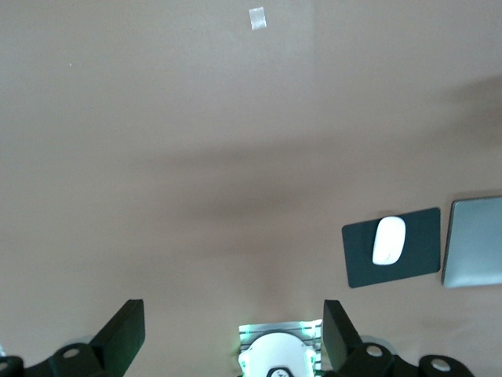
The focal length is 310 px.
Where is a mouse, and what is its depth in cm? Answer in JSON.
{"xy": [390, 239], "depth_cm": 62.0}
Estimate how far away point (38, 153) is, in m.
0.567
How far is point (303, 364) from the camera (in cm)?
67.7
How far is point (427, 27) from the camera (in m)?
0.504
